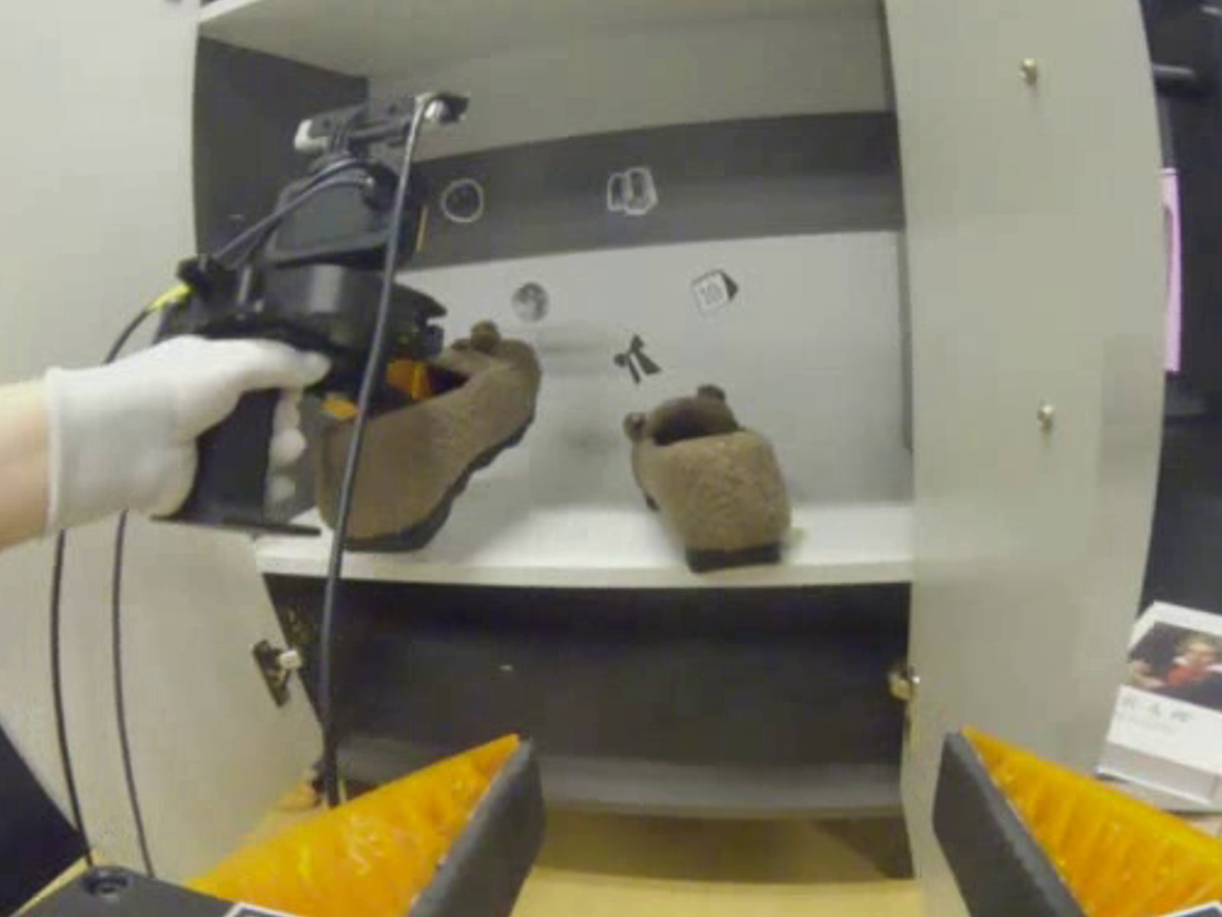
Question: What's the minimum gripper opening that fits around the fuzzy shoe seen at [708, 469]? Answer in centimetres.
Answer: 7.5 centimetres.

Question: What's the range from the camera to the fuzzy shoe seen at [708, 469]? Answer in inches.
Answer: 16.4 inches.

